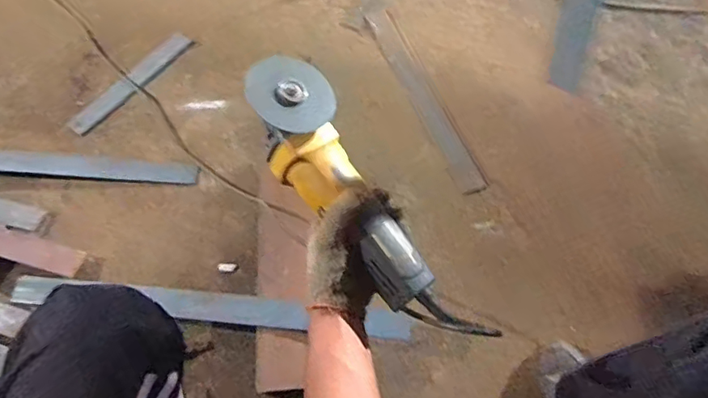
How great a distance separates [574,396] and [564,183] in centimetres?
45.3

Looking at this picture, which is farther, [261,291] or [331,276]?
[261,291]

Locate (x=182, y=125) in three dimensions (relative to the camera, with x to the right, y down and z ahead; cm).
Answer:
(-34.9, -14.9, 105.7)

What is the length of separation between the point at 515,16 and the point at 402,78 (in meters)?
0.33

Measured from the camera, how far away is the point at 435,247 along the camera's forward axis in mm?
929

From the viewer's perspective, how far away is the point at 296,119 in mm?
520

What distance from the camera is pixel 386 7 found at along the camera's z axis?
120.1 centimetres

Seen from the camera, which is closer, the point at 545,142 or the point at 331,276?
the point at 331,276

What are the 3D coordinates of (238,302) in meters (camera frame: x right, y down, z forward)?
(-0.183, 0.163, 0.821)

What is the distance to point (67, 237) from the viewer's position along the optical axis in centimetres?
94.8

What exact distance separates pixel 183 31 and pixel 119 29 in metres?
0.15

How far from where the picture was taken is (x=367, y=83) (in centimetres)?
109.0

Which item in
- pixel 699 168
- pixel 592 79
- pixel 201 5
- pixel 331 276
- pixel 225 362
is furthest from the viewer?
pixel 201 5

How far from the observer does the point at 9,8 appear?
3.994 feet

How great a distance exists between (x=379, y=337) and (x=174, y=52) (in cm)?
76.0

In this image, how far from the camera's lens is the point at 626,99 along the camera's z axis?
1083 mm

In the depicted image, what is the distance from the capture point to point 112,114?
1.06 meters

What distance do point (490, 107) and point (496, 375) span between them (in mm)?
535

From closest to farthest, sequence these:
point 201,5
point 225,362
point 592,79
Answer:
point 225,362, point 592,79, point 201,5

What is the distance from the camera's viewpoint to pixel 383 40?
1.14 metres

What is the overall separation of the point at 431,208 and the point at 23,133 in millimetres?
823

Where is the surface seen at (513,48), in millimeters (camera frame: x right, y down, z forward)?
(353, -333, 1154)
